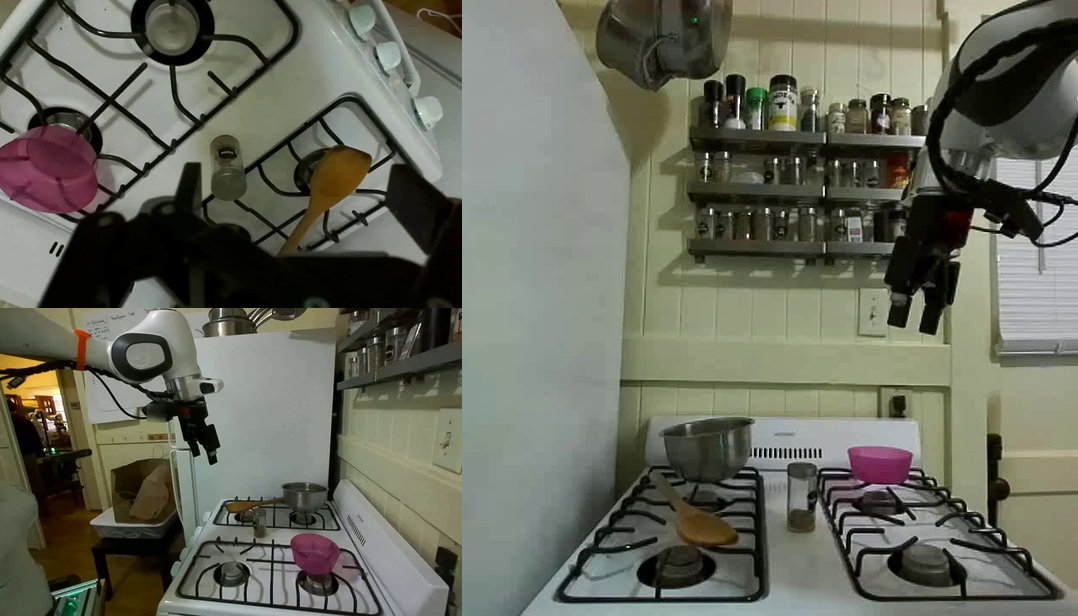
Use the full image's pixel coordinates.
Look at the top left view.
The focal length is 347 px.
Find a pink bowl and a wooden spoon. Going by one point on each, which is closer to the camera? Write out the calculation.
Pink bowl: pixel (46, 170), depth: about 43.3 cm
Wooden spoon: pixel (332, 180), depth: about 48.7 cm
Compare the depths: 43.3 < 48.7
Closer to the camera: pink bowl
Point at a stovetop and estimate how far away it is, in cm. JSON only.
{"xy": [273, 97], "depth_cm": 45.7}
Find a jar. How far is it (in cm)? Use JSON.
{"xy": [228, 168], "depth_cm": 41.9}
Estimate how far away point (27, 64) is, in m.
0.43
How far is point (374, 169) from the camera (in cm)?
53.7
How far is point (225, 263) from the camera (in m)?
0.08
